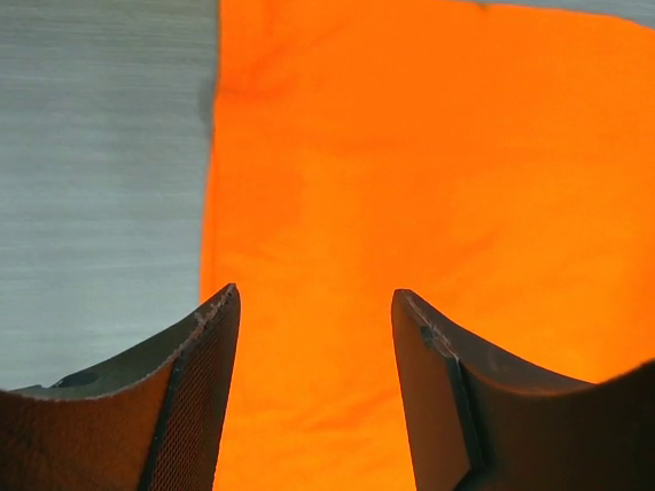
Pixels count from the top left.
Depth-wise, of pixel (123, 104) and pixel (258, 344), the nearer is pixel (123, 104).
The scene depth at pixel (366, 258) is 0.340 m.
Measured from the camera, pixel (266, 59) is 0.296 m away.
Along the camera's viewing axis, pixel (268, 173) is 0.312 m out.
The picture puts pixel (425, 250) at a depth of 0.347 m.
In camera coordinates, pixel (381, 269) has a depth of 0.344 m.
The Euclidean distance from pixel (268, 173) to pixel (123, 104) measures 0.102 m.
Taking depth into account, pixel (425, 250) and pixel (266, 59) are 0.179 m apart.
